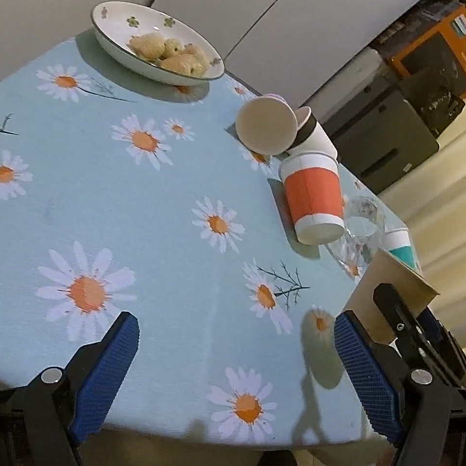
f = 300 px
In real life, the orange-sleeved cup is about 10.7 cm long.
